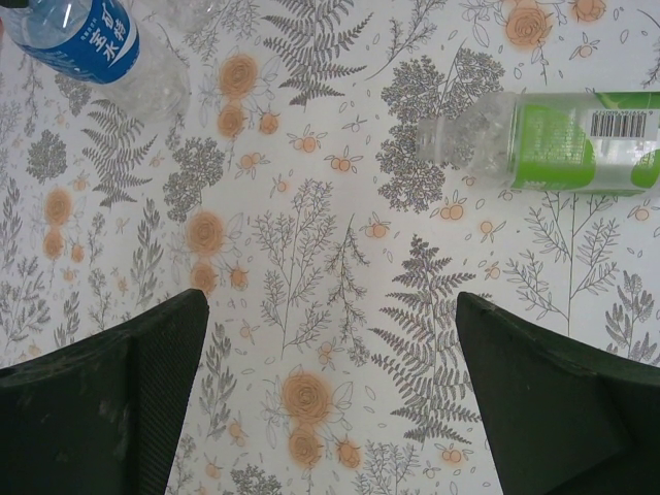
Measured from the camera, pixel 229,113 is 369 millimeters away.
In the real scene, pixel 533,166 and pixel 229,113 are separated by 260 millimeters, point to point.
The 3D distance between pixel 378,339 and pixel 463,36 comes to 242 millimeters.
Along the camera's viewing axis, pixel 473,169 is 298 millimeters out.
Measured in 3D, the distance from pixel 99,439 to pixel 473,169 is 283 millimeters.
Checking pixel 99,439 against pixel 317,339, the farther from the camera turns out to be pixel 317,339.
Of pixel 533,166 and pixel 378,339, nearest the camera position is pixel 533,166.
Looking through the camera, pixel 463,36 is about 303 millimeters away.
